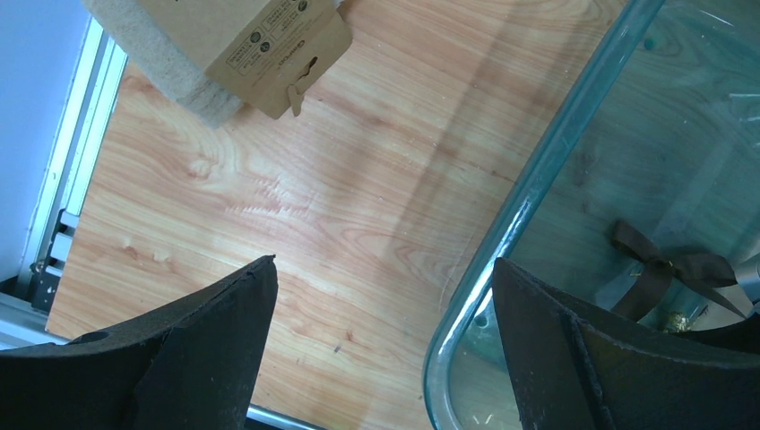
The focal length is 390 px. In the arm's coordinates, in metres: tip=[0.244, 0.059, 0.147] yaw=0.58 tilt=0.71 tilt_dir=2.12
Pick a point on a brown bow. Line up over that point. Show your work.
Brown bow: pixel (703, 270)
Going straight down, the gripper lands at: (377, 208)
Error right in the image ≈ 0.246 m
Error up in the image ≈ -0.042 m
Image right, in the arm's axes = (cos(yaw), sin(yaw)) = (cos(0.58), sin(0.58)) = (0.836, 0.548)
Image up, in the arm's axes = (-sin(yaw), cos(yaw)) = (-0.548, 0.836)
Move = error right × image right + error up × image up = 0.246 × (0.836, 0.548) + (-0.042) × (-0.548, 0.836) = (0.229, 0.100) m
Goal = tip + move = (0.244, 0.059) + (0.229, 0.100) = (0.473, 0.159) m
Length of the move = √(0.229² + 0.100²) = 0.250 m
Already lined up (within 0.02 m)? 0.250 ≥ 0.02, so no
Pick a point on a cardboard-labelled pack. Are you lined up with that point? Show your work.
Cardboard-labelled pack: pixel (262, 45)
Going straight down, the gripper lands at: (377, 208)
Error right in the image ≈ -0.063 m
Error up in the image ≈ 0.095 m
Image right, in the arm's axes = (cos(yaw), sin(yaw)) = (cos(0.58), sin(0.58)) = (0.836, 0.548)
Image up, in the arm's axes = (-sin(yaw), cos(yaw)) = (-0.548, 0.836)
Move = error right × image right + error up × image up = -0.063 × (0.836, 0.548) + 0.095 × (-0.548, 0.836) = (-0.105, 0.045) m
Goal = tip + move = (0.244, 0.059) + (-0.105, 0.045) = (0.139, 0.104) m
Length of the move = √((-0.105)² + 0.045²) = 0.114 m
Lined up (within 0.02 m)? 0.114 ≥ 0.02, so no
